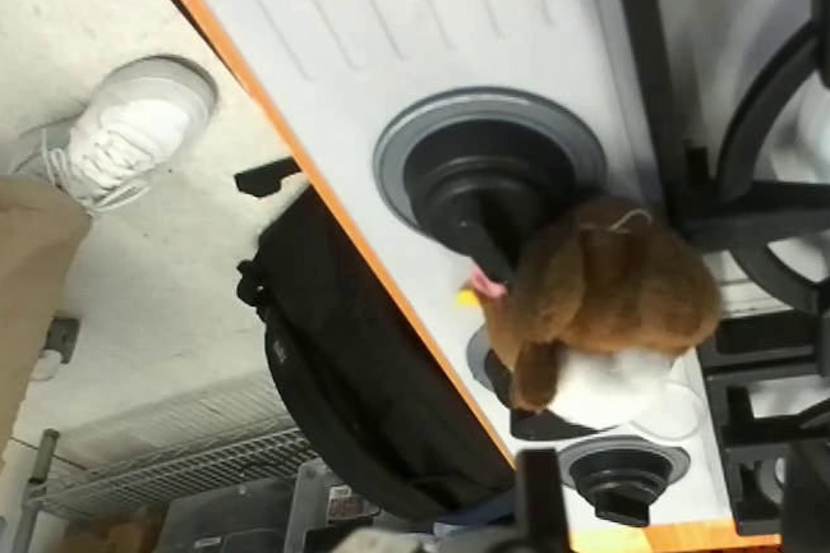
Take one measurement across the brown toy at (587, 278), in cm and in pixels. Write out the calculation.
True size ≈ 3.1 cm
Opposite edges: (563, 217), (617, 351)
Size in pixels = sqrt((617 - 563)^2 + (351 - 217)^2) = 144 px
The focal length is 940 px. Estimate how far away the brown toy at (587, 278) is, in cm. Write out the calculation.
Depth = focal length * true size / size in pixels = 940 * 3.1 / 144 = 20.2 cm
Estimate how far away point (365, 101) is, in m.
0.196
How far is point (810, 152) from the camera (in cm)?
20.5
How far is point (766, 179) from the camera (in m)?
0.212
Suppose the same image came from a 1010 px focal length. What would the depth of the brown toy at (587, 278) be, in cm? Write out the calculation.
Depth = focal length * true size / size in pixels = 1010 * 3.1 / 144 = 21.7 cm
